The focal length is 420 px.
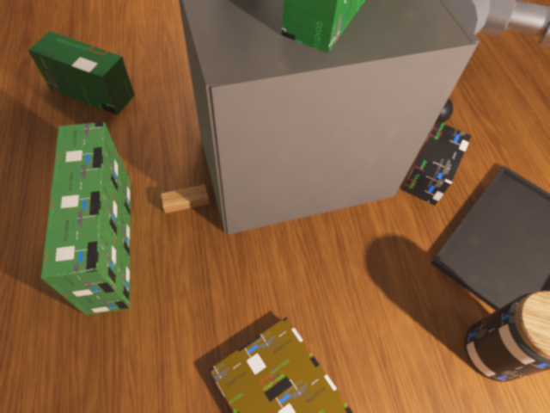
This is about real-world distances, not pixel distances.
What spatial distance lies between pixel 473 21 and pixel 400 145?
0.281 m

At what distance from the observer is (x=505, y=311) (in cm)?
53.1

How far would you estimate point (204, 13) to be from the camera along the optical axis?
1.575 ft

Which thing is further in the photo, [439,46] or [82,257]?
[82,257]

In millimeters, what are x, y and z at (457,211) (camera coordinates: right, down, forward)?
(325, 8, 746)

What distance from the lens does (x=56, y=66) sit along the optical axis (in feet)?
2.530

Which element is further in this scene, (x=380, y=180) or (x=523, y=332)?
(x=380, y=180)

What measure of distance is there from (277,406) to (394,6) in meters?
0.526

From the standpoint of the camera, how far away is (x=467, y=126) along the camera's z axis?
0.850 meters

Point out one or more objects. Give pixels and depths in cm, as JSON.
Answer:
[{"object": "block", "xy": [185, 199], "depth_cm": 70.7}, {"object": "box", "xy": [88, 221], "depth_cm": 53.0}, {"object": "tray", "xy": [501, 242], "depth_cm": 71.5}]

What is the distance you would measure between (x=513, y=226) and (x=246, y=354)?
1.670 ft

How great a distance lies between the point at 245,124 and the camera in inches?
18.95

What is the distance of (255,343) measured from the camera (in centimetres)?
59.5

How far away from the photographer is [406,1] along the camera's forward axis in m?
0.509

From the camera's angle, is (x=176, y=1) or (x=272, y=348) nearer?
(x=272, y=348)

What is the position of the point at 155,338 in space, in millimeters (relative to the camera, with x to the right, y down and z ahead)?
(-174, 192, 612)

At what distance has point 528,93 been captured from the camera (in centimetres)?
90.7

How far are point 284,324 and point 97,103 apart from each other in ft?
1.827
